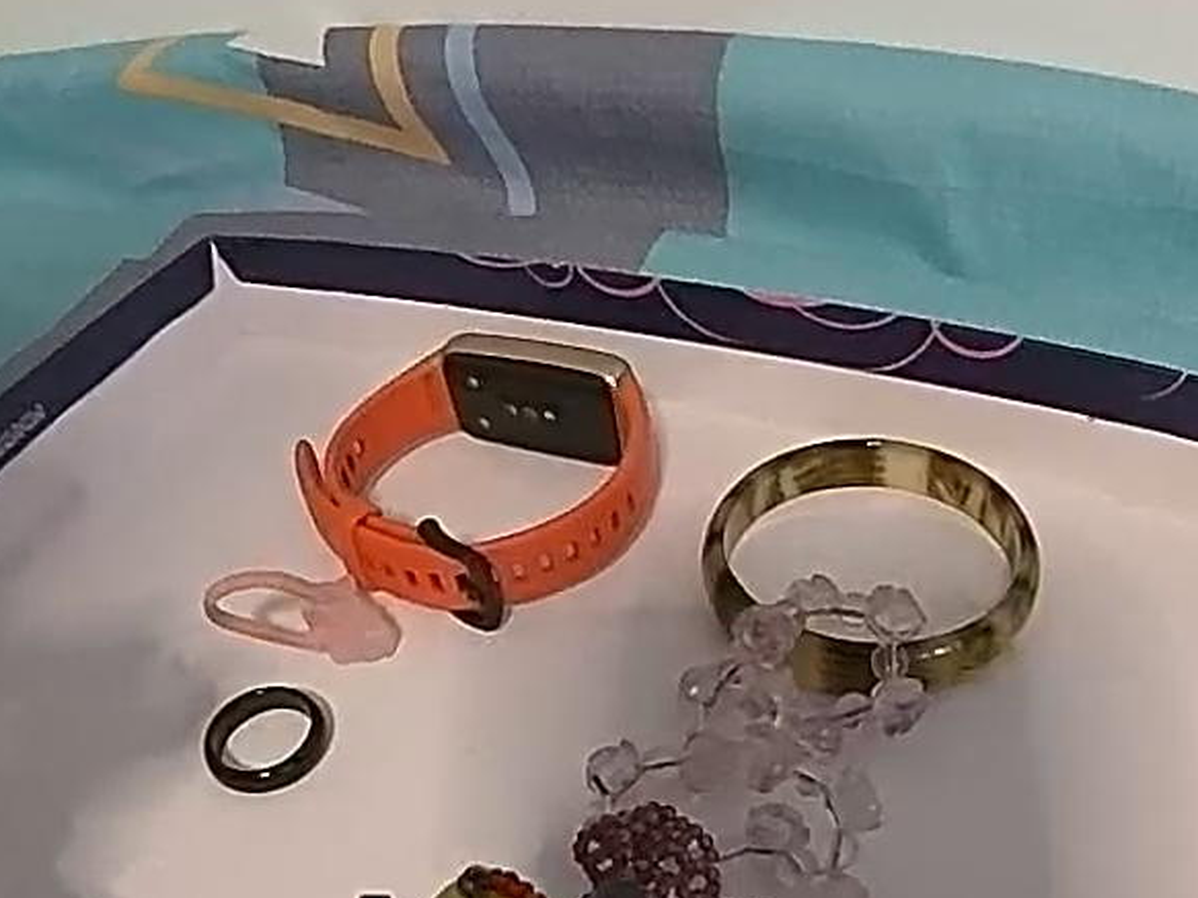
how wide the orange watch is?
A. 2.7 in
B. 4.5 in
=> A. 2.7 in
